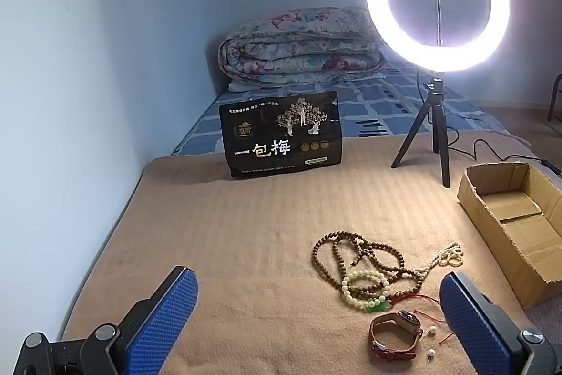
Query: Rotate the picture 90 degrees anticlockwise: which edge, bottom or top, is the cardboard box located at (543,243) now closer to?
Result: top
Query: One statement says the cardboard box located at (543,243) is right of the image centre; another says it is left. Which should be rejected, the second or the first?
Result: the second
